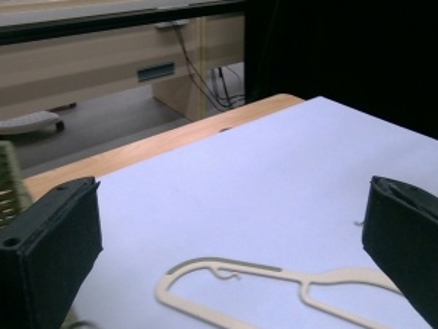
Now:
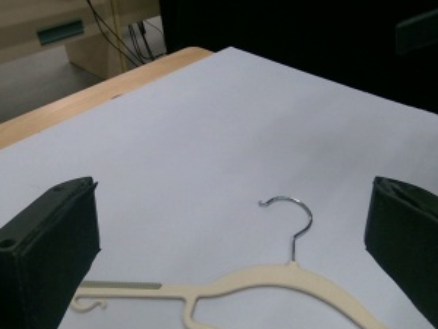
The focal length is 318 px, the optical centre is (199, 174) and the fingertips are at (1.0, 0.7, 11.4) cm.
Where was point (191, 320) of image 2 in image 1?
[308, 297]
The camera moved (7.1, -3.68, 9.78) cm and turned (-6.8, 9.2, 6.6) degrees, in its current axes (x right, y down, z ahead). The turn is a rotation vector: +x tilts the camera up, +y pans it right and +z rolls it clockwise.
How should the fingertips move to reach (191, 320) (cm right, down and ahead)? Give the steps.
Same point in image 1: (308, 297)
Lens distortion: small
Without the rotation = (308, 297) rotated by (6.8, -9.2, -6.6) degrees = (261, 242)
Parallax in y = 242 − 320 = -78 px
Pixels from centre = 242 − 174 = 68 px
Depth = (focal length × move down − pixels from centre × move ahead) ÷ parallax = (318 × (-3.68) − 68 × 9.78) ÷ (-78) = (-1170.24 − 665.04) ÷ (-78) = -1835.28 ÷ (-78) = 23.5 cm
Right of the camera ≈ -0.5 cm
Down from the camera ≈ 11.0 cm
From the fingertips = (right, down, depth) − fingertips = (-0.5, 11.0, 23.5) − (1.0, 0.7, 11.4) = (-1.5, 10.3, 12.1) cm
Between the fingers? no
